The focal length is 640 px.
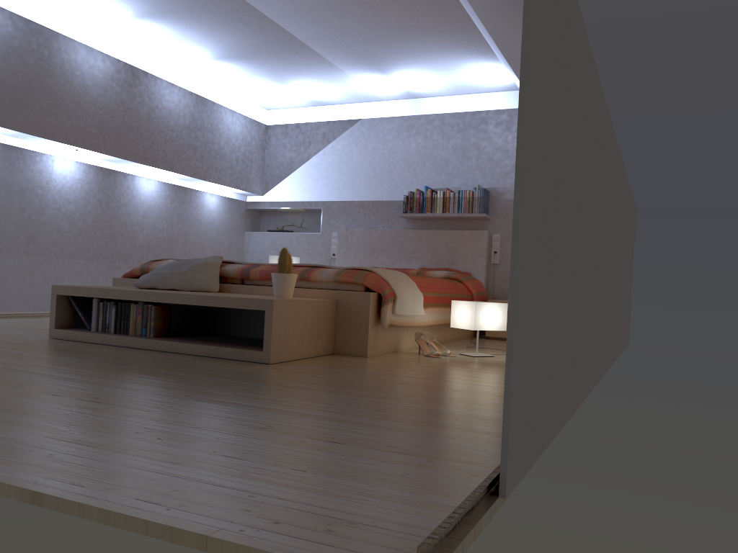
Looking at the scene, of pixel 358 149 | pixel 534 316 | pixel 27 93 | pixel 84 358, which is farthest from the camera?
pixel 358 149

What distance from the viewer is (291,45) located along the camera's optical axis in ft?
17.6

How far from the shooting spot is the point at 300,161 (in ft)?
23.8

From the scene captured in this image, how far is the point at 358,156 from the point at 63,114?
3016 mm

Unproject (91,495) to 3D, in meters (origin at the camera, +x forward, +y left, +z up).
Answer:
(1.13, 0.49, -0.39)

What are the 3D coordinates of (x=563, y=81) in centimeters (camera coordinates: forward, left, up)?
(166, -51, 51)

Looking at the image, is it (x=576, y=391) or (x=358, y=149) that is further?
(x=358, y=149)

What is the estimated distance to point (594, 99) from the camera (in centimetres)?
234

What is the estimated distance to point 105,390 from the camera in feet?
7.00

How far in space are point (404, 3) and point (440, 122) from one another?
2177 millimetres

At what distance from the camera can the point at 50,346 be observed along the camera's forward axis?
3250mm

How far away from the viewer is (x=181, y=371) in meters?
2.66

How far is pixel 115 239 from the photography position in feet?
18.9

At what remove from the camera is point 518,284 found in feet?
4.09

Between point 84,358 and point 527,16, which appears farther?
point 84,358

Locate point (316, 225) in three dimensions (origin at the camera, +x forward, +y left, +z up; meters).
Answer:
(7.49, 0.61, 0.60)

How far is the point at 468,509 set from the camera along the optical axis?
44.4 inches

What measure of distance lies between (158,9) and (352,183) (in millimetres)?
2773

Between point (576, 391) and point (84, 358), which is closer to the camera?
point (576, 391)

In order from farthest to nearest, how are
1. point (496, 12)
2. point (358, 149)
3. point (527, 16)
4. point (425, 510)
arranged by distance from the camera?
point (358, 149) → point (496, 12) → point (527, 16) → point (425, 510)

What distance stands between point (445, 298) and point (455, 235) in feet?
6.44

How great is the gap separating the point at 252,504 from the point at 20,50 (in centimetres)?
466

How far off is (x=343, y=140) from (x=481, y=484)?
6.20m
